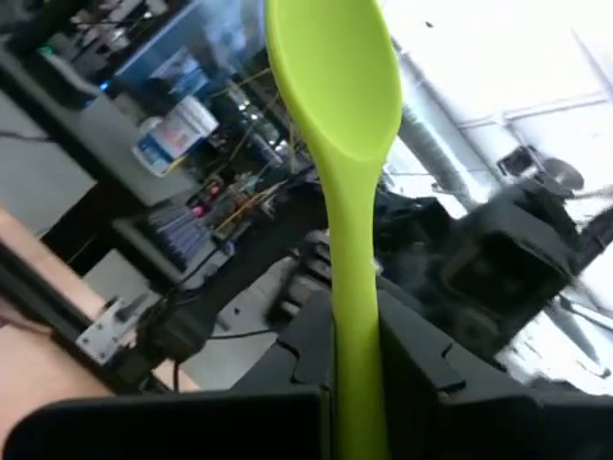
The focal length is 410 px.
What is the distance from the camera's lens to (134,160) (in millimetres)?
1015

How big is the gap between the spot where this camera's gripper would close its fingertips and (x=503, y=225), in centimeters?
14.0

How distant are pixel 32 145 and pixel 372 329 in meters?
3.695

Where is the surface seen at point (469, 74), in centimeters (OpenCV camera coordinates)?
(152.7, -145.4, 385.3)

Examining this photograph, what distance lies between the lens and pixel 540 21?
2997 mm

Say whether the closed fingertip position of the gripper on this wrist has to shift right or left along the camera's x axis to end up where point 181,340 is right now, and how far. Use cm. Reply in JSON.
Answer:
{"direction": "left", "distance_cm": 18.6}

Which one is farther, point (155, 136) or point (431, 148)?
point (431, 148)

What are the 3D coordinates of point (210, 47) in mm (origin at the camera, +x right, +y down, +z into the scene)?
(-242, -457, 1043)

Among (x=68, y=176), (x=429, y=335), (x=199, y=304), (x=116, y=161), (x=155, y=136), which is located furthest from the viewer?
(x=68, y=176)

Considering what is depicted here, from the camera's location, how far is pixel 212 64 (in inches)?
44.31

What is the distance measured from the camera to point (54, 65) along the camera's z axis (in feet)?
2.825

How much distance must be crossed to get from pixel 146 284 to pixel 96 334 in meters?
0.317

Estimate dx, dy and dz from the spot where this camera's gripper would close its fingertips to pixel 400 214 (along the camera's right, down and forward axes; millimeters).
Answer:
(65, -33, 228)

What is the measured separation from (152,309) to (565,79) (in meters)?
3.635

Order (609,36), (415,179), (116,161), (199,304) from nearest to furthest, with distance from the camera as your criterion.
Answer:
1. (199,304)
2. (116,161)
3. (609,36)
4. (415,179)

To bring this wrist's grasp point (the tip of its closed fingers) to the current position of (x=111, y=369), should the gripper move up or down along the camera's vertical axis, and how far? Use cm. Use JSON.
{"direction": "down", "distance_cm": 17.4}

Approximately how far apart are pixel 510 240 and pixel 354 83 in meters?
0.157

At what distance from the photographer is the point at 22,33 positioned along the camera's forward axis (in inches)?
33.95

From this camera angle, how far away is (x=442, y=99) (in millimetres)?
4347

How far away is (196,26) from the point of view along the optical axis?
0.928m

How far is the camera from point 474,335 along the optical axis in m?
0.216

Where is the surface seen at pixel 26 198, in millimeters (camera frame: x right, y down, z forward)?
(-1696, -189, 2507)

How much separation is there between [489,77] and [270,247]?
3.820 meters

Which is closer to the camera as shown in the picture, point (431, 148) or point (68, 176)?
point (68, 176)

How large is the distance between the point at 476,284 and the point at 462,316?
1.9 centimetres

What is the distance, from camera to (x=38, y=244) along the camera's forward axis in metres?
0.682

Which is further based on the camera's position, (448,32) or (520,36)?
(448,32)
